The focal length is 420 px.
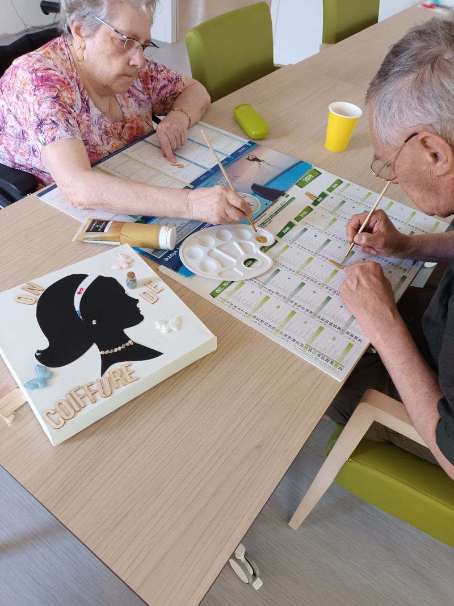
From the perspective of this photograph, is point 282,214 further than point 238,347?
Yes

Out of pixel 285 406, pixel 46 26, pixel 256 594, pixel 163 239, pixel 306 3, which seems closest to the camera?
pixel 285 406

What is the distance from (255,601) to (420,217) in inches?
46.8

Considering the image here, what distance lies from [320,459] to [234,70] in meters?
1.62

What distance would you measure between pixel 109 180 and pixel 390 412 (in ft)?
2.65

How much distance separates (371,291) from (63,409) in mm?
641

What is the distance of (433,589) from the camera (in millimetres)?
1279

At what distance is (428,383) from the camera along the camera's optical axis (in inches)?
32.2

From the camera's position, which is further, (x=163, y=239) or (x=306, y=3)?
(x=306, y=3)

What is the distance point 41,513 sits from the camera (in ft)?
4.29

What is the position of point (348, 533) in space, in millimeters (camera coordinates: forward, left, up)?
(1373, -395, -750)

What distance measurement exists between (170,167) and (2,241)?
50 cm

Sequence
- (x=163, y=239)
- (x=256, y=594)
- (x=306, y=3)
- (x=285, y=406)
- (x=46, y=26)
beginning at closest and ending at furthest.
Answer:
(x=285, y=406), (x=163, y=239), (x=256, y=594), (x=306, y=3), (x=46, y=26)

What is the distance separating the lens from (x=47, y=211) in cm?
103

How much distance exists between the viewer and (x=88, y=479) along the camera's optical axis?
0.61 metres

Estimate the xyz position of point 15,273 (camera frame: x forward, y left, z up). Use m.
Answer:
(0.86, 0.43, 0.06)

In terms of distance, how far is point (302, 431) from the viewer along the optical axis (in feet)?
2.28

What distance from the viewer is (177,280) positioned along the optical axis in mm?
905

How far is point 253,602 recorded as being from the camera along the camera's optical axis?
1209 mm

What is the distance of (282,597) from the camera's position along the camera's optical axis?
4.02 ft

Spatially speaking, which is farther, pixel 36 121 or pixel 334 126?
pixel 334 126

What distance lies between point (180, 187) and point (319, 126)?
0.61m

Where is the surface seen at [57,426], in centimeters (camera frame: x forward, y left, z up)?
(62, 25, -18)
